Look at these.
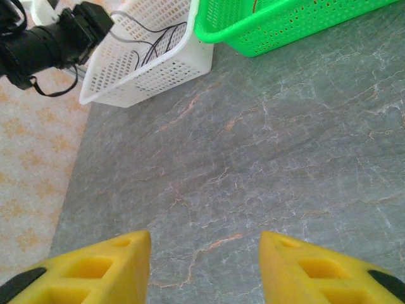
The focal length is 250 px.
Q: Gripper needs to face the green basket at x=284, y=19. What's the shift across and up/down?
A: Adjust 10.0cm to the right and 8.5cm up.
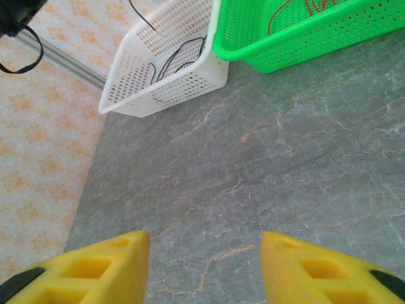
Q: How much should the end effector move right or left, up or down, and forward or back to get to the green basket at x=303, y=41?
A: 13.3cm to the right, 5.9cm up and 29.3cm forward in the hand's frame.
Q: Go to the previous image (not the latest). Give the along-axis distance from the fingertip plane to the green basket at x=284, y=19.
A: About 28.2cm.
